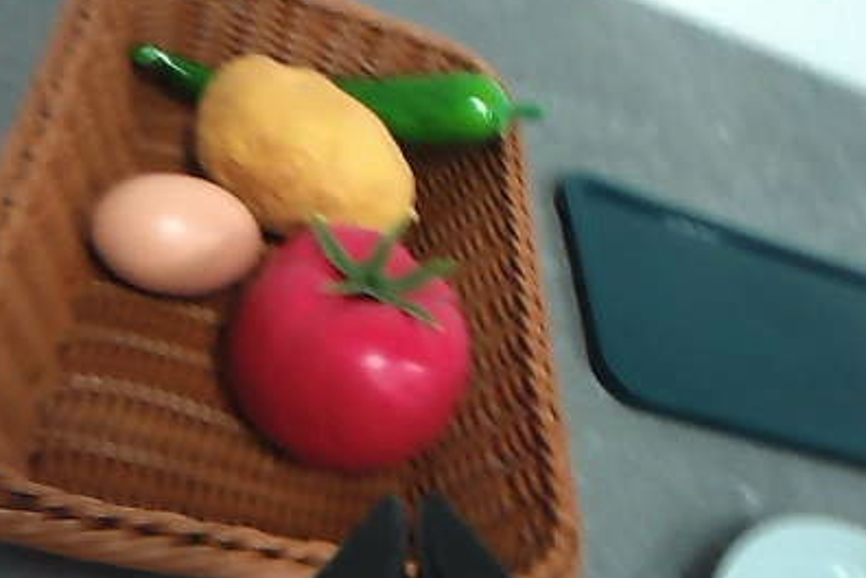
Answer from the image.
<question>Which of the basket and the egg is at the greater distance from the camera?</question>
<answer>egg</answer>
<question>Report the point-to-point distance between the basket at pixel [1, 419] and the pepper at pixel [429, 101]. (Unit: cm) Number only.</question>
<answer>22.7</answer>
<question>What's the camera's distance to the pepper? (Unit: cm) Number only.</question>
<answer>43.3</answer>
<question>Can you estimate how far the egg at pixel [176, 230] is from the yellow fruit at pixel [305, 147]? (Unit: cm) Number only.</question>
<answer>6.1</answer>
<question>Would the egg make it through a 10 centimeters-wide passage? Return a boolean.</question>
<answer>True</answer>
